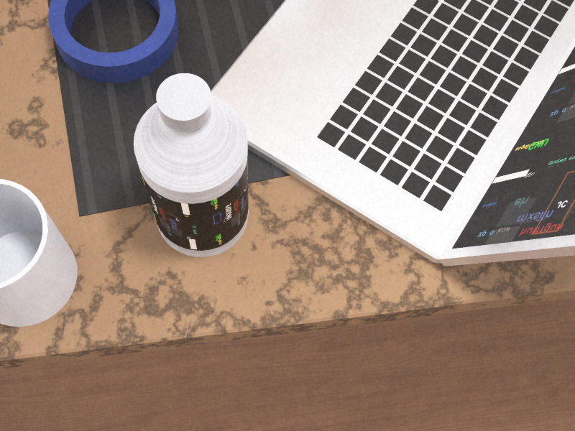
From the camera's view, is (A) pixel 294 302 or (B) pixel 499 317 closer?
(A) pixel 294 302

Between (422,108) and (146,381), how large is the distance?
82.2 centimetres

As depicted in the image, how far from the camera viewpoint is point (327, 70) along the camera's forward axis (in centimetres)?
61.3

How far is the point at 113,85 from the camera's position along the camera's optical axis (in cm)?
61.3

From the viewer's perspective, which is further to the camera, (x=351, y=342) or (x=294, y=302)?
(x=351, y=342)

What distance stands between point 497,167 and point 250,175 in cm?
19.0

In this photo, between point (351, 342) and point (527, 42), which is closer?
point (527, 42)

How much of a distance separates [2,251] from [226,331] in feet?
0.57

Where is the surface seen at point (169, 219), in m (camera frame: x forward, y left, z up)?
(0.502, 0.078, -0.003)

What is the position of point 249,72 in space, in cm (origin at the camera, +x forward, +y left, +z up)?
(60.9, 3.1, 11.5)

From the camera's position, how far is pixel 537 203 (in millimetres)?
497

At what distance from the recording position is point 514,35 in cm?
63.2

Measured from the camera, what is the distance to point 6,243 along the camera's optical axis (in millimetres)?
555

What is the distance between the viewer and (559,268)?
1.874ft

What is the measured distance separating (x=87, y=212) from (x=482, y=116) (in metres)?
0.32

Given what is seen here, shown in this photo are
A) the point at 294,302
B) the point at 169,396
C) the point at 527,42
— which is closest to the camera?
the point at 294,302

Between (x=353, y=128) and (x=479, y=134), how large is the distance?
0.328ft

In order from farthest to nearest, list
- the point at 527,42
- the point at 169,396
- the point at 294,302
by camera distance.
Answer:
the point at 169,396 > the point at 527,42 > the point at 294,302

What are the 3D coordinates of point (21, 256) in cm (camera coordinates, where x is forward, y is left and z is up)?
(55.2, 19.4, -3.0)

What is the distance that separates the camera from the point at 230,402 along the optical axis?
125.1cm

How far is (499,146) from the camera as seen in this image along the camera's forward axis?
1.946 feet

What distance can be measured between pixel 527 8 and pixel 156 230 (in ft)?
1.19

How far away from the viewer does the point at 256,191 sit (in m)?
0.58
